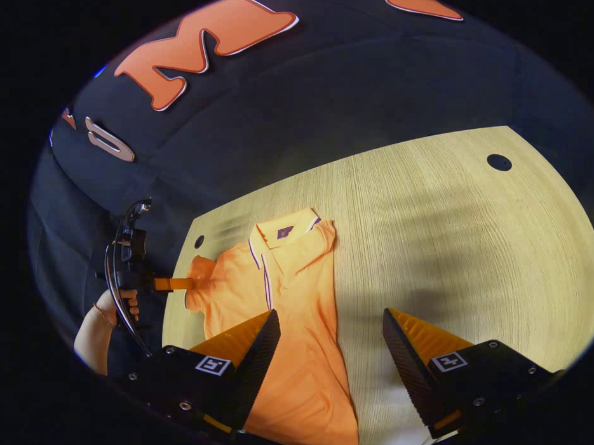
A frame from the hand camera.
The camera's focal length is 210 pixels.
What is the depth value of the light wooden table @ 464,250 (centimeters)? 20.4 cm.
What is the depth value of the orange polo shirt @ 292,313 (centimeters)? 28.8 cm.
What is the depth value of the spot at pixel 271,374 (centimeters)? 23.1 cm.
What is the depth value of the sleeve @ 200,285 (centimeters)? 46.8 cm.
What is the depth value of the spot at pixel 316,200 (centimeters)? 43.7 cm.
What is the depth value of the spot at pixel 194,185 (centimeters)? 58.5 cm.
